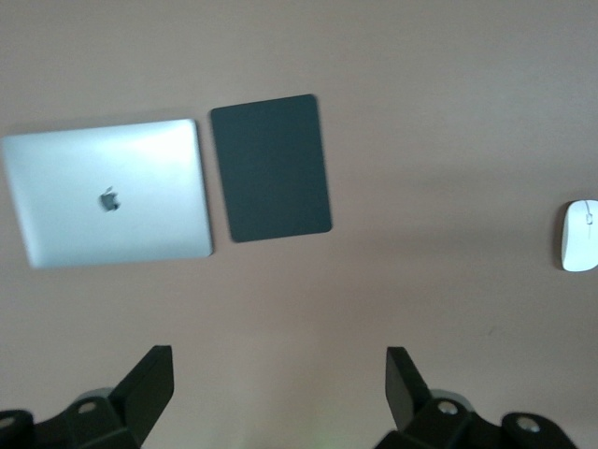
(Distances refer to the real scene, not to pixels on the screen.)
**Say how far the spot at (277,135) is from the spot at (324,39).**
I'd say 5.9 inches.

**the spot at (137,420) or the spot at (277,135) nearer to camera**
The spot at (137,420), by the look of it.

**What depth would a depth sensor at the camera report for the spot at (356,24)?**
Approximately 20.0 inches.

**What depth does the camera see the spot at (232,132) at?**
Roughly 21.4 inches.

**Is the spot at (205,294) at a shallower depth than the spot at (243,35)? (yes/no)**
No

**Please determine how far apart the spot at (232,132) and the spot at (356,24) are.**
Best guess: 9.2 inches.

**Estimate the camera's range to the spot at (324,39).**
I'd say 20.2 inches.

